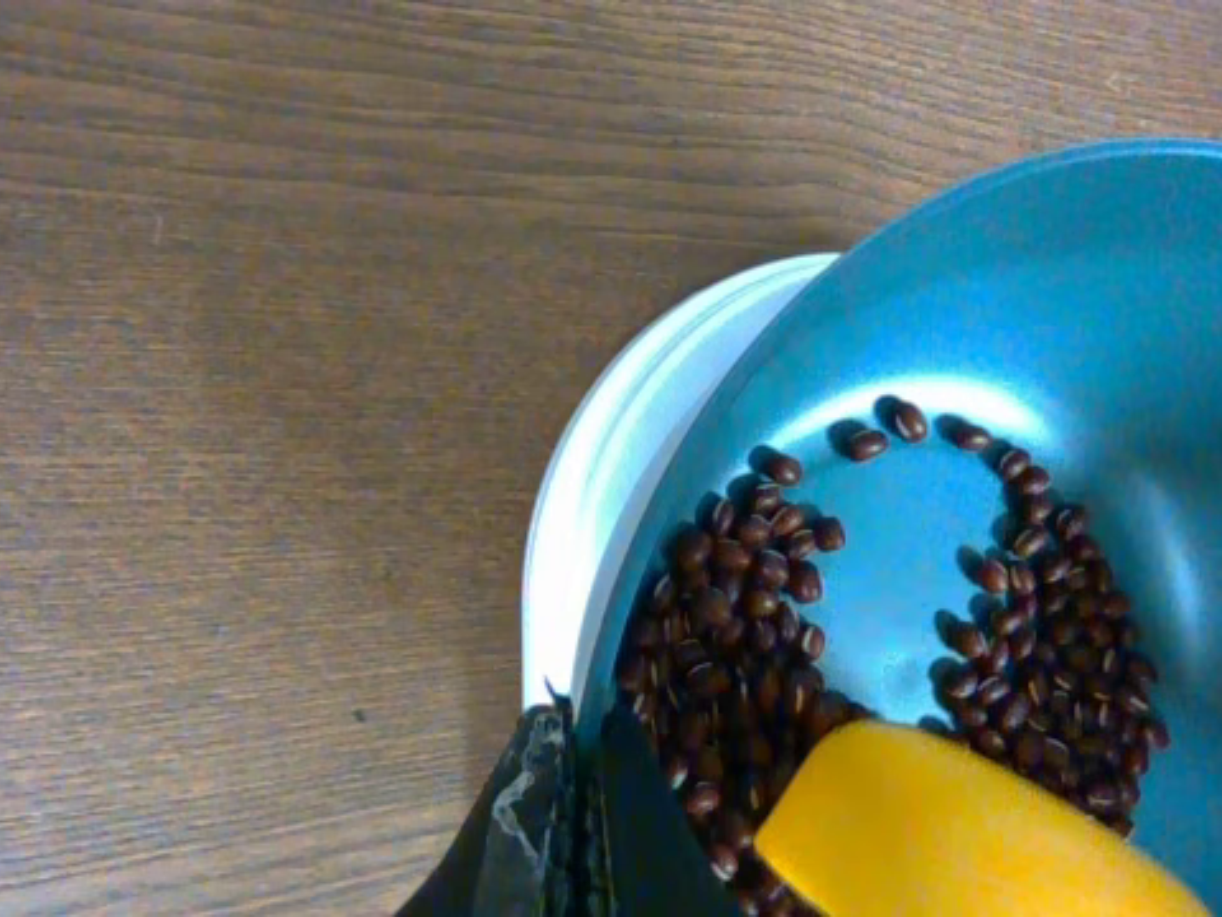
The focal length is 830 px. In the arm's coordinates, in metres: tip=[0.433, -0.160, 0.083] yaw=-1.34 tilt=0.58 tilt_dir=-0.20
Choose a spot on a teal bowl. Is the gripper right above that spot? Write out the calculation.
Teal bowl: at (1136, 301)
Going straight down, the gripper lands at: (483, 638)
Offset right in the image: about 0.105 m
Offset up in the image: about 0.066 m
Image right, in the arm's axes = (cos(yaw), sin(yaw)) = (cos(-1.34), sin(-1.34)) = (0.229, -0.973)
Image up, in the arm's axes = (-sin(yaw), cos(yaw)) = (0.973, 0.229)
Move = offset right * image right + offset up * image up = 0.105 * (0.229, -0.973) + 0.066 * (0.973, 0.229) = (0.088, -0.087) m
Target = tip + move = (0.433, -0.160) + (0.088, -0.087) = (0.521, -0.247) m
Length of the move = sqrt(0.088^2 + (-0.087)^2) = 0.124 m
Lined up (within 0.02 m)? 0.124 >= 0.02, so no
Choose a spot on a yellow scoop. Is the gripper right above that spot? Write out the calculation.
Yellow scoop: at (905, 831)
Going straight down, the gripper lands at: (483, 638)
Offset right in the image: about 0.045 m
Offset up in the image: about -0.015 m
Image right, in the arm's axes = (cos(yaw), sin(yaw)) = (cos(-1.34), sin(-1.34)) = (0.229, -0.973)
Image up, in the arm's axes = (-sin(yaw), cos(yaw)) = (0.973, 0.229)
Move = offset right * image right + offset up * image up = 0.045 * (0.229, -0.973) + (-0.015) * (0.973, 0.229) = (-0.004, -0.047) m
Target = tip + move = (0.433, -0.160) + (-0.004, -0.047) = (0.429, -0.207) m
Length of the move = sqrt((-0.004)^2 + (-0.047)^2) = 0.047 m
Lined up (within 0.02 m)? 0.047 >= 0.02, so no
